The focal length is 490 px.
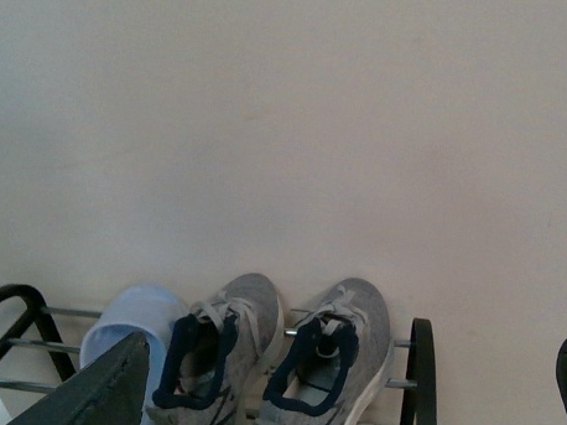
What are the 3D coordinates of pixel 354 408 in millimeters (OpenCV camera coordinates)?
(61, 167, 408)

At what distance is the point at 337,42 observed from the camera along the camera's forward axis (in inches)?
17.97

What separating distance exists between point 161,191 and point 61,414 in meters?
0.50

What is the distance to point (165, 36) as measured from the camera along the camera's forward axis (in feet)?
1.59

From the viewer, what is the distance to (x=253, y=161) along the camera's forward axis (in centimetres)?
52.2

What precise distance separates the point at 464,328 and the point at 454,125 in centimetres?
24.2

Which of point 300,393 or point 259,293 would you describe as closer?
point 300,393

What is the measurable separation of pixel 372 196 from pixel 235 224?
156 millimetres

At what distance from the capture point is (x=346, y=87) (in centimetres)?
47.2

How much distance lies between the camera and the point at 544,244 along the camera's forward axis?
495 mm

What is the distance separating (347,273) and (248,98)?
217 millimetres

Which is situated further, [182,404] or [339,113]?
[339,113]

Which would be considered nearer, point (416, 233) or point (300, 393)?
point (300, 393)

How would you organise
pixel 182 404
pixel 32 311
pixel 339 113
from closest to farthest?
1. pixel 182 404
2. pixel 339 113
3. pixel 32 311

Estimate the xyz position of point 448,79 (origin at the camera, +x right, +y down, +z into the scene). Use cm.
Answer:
(15.2, -12.2, 45.0)

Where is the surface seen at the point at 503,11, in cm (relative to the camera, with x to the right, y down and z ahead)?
(18.8, -17.2, 41.8)

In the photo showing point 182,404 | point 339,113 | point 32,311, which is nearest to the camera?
point 182,404

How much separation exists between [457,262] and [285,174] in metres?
0.21

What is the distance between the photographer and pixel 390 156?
1.609ft

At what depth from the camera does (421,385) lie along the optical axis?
0.46 meters

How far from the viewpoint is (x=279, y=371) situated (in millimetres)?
404

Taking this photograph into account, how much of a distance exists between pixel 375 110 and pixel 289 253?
0.19m

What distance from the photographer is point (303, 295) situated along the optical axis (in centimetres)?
57.9
